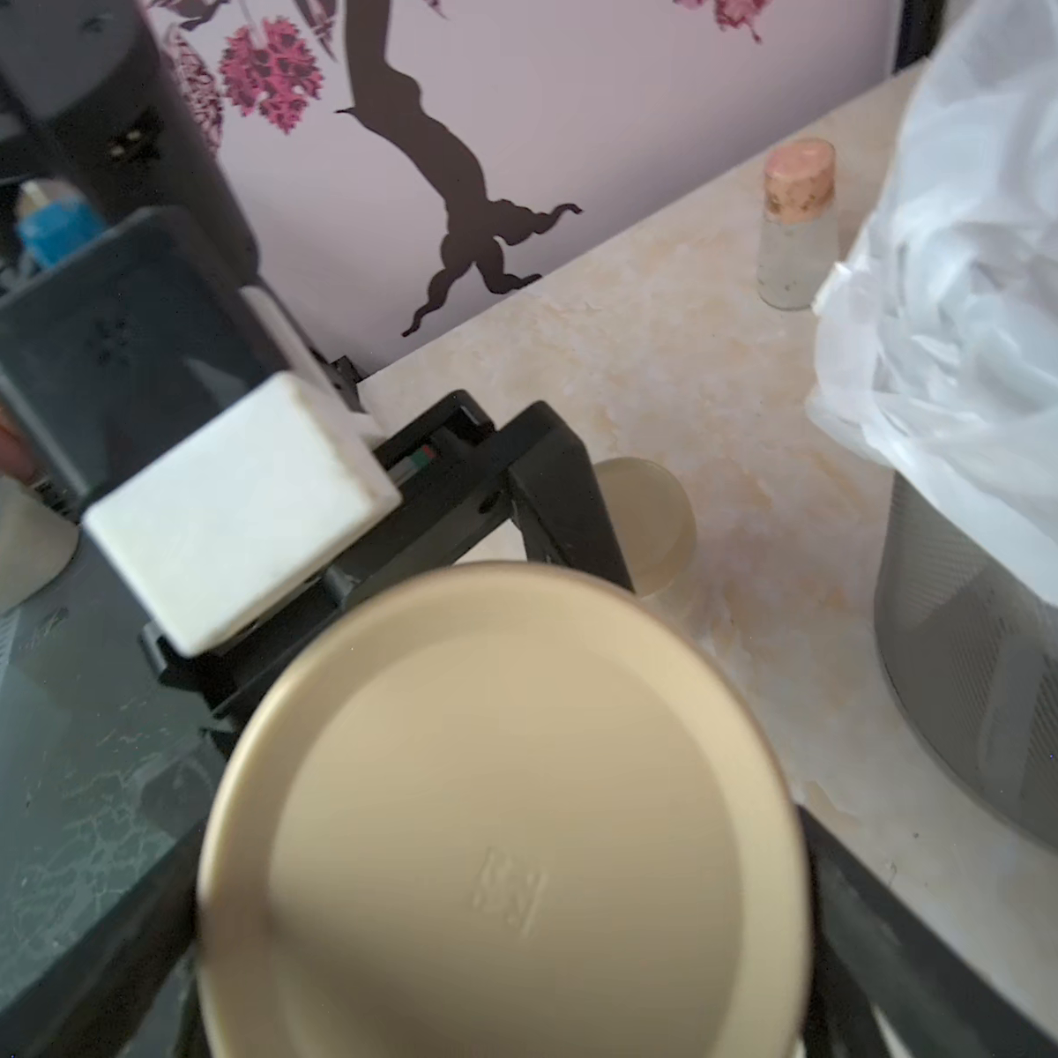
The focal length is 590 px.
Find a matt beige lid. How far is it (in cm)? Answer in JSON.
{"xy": [501, 868], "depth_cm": 7.9}
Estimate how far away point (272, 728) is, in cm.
8.1
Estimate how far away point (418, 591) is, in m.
0.085
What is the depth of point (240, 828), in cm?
8.0
